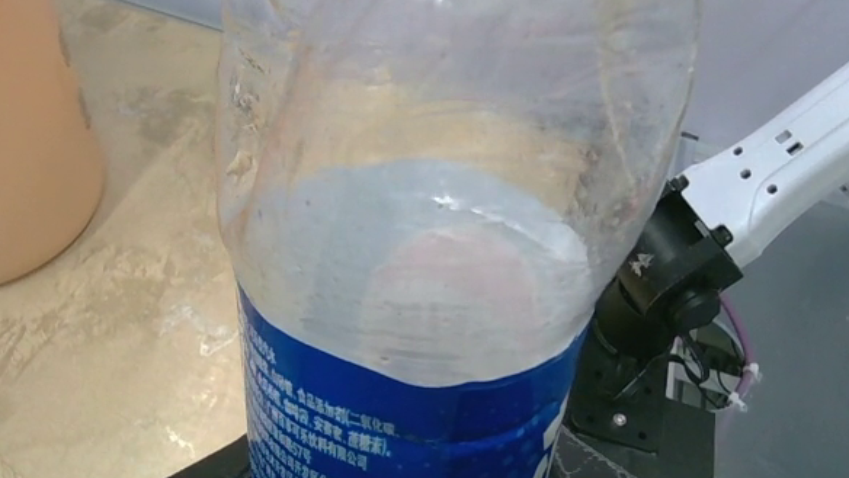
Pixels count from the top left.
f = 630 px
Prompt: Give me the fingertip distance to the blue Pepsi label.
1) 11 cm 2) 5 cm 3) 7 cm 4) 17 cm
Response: 3)

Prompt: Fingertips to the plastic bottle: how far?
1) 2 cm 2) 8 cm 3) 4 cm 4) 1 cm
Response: 2)

